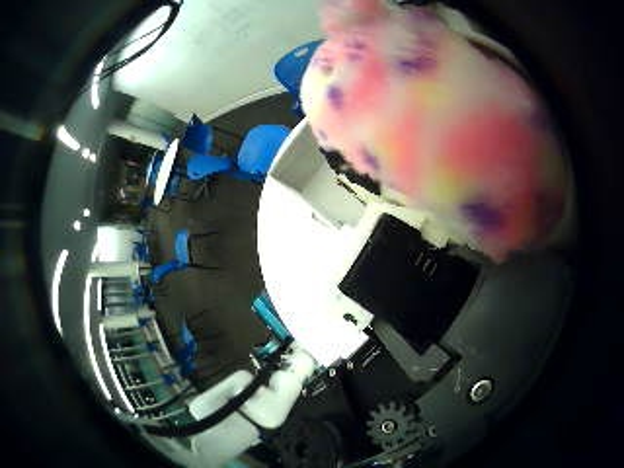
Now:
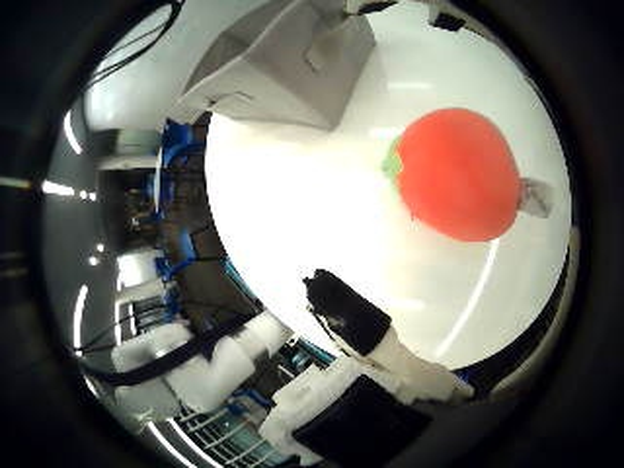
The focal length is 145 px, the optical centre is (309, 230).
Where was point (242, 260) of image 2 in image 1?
[291, 314]
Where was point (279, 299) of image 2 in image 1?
[319, 344]
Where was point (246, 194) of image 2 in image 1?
[309, 272]
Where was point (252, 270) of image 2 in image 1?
[299, 323]
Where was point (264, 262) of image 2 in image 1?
[314, 321]
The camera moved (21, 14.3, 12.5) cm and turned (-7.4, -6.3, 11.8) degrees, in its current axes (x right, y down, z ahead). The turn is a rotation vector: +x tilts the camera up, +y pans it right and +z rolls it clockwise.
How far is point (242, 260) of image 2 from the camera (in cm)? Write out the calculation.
Match in image 1: (291, 314)
Lens distortion: too large to triangulate
Depth by eye ~ 34.4 cm
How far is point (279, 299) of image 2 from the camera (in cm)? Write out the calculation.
Match in image 1: (319, 344)
Lens distortion: too large to triangulate
Depth by eye ~ 29.3 cm
